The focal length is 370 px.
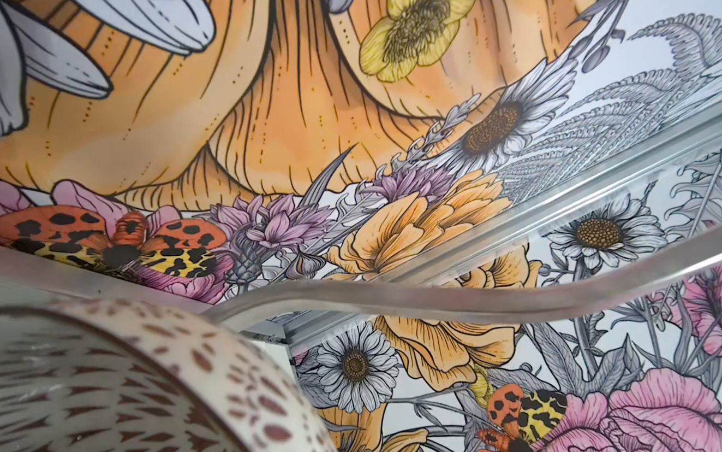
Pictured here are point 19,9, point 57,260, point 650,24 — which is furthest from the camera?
point 650,24

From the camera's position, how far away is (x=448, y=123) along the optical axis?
0.968 ft

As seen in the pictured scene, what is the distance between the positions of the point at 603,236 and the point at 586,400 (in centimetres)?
19.6

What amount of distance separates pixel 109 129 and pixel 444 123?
8.53 inches

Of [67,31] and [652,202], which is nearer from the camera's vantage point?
[67,31]

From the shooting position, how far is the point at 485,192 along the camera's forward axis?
0.435 metres

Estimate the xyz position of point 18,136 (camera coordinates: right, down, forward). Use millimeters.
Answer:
(-155, -37, 166)

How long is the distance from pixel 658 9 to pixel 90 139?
0.373 metres

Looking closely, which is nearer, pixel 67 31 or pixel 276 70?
pixel 67 31

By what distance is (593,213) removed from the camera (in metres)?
0.508

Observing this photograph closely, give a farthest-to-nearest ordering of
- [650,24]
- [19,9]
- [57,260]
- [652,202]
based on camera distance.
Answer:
1. [652,202]
2. [650,24]
3. [57,260]
4. [19,9]

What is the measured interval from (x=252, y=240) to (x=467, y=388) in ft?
1.114

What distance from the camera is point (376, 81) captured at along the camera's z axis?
231 mm

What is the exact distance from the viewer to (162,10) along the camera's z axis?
154 millimetres

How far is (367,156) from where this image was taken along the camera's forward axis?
0.935 ft

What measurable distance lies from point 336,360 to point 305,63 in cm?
42.0

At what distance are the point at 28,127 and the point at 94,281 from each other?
0.417 feet

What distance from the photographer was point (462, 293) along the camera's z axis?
0.139 m

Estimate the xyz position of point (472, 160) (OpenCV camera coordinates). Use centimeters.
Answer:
(10.3, -5.3, 36.1)

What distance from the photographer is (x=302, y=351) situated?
0.540 metres

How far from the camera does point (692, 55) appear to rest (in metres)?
0.369

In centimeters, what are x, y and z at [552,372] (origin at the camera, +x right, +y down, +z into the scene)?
(24.0, 17.5, 45.2)

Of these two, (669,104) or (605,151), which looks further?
(605,151)
